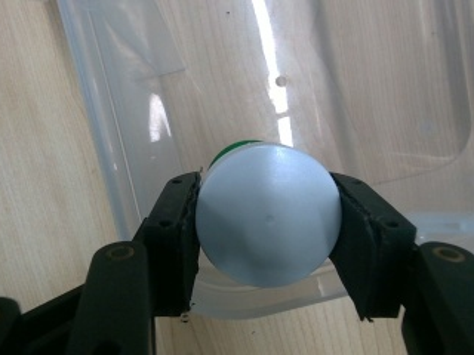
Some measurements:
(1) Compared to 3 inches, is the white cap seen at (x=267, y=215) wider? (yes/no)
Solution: no
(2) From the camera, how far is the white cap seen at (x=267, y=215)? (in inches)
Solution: The white cap seen at (x=267, y=215) sits about 3.3 inches away.
